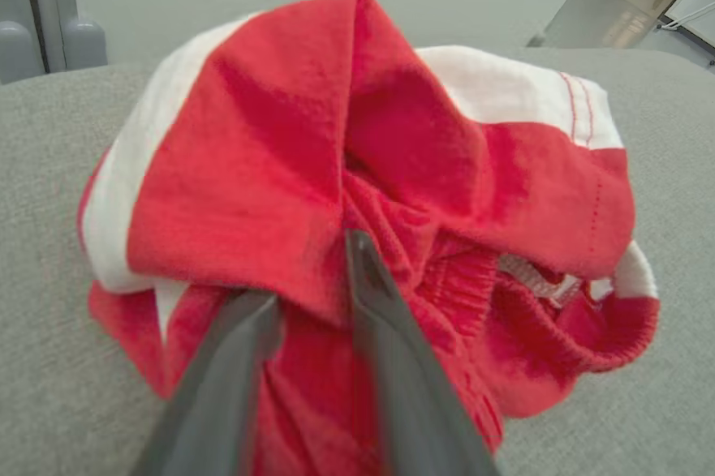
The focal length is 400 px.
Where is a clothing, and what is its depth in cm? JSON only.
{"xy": [309, 132], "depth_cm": 9.4}
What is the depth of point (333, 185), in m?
0.095
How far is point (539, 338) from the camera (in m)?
0.123
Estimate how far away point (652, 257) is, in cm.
20.9
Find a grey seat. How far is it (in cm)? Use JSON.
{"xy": [2, 401], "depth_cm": 11.1}
